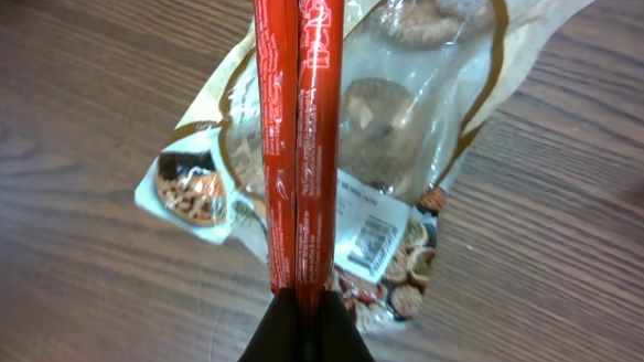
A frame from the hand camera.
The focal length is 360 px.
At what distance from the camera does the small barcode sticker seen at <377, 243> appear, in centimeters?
15.8 cm
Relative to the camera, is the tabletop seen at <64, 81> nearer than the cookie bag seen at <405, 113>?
No
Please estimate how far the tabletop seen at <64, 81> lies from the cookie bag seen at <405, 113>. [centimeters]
21.8 cm
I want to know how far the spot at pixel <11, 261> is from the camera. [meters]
0.243 m
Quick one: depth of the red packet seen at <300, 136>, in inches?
3.1 in
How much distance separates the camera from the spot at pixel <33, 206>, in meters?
0.236 m
